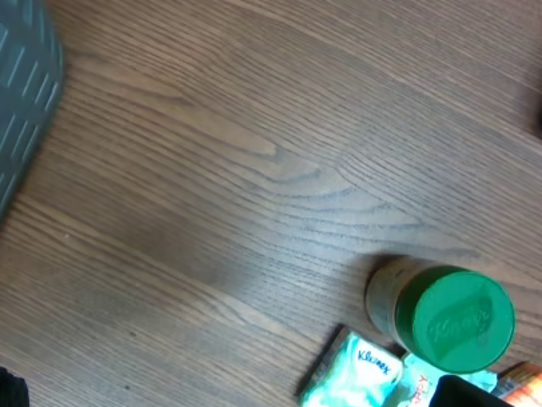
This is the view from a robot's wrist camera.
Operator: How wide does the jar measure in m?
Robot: 0.060
